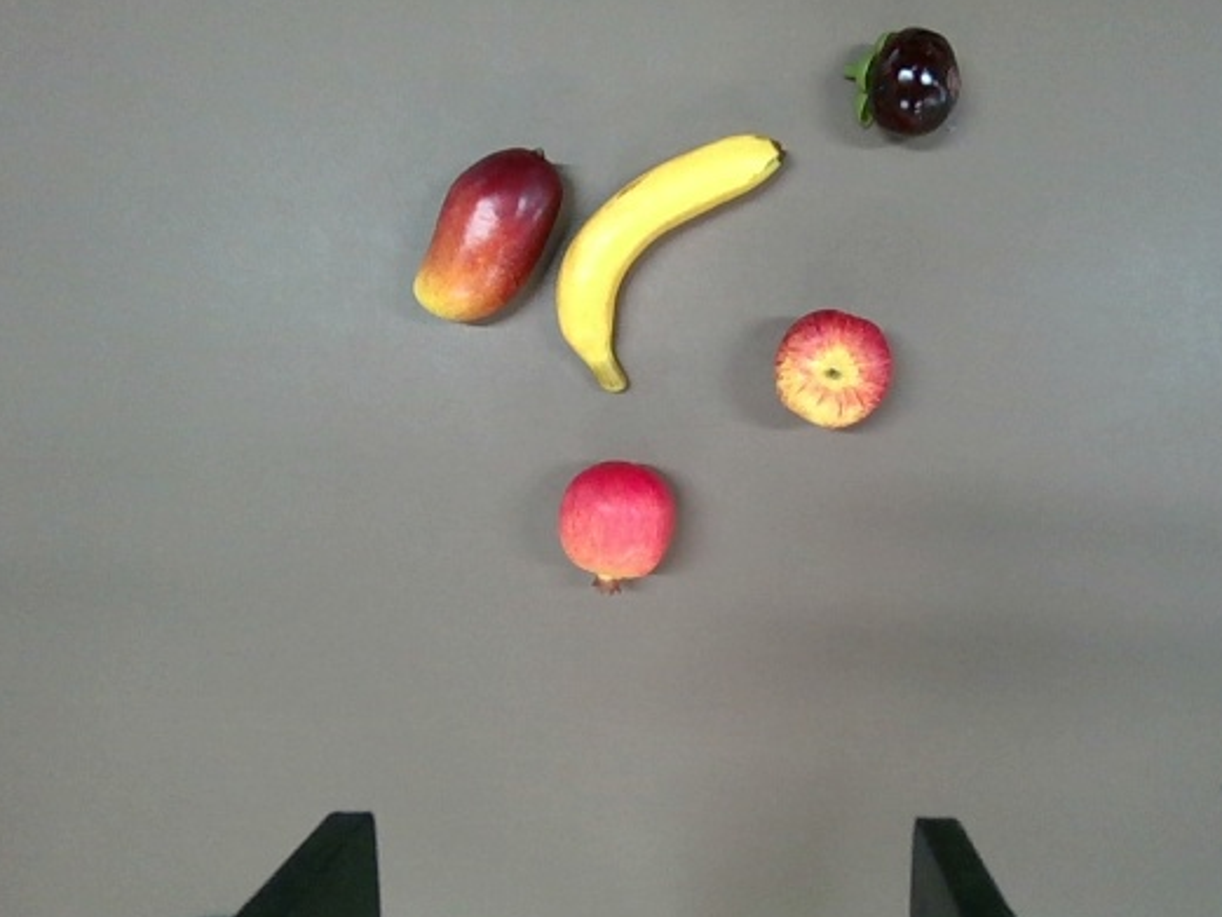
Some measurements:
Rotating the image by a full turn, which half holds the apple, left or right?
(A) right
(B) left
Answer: (A)
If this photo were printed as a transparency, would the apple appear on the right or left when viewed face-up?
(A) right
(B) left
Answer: (A)
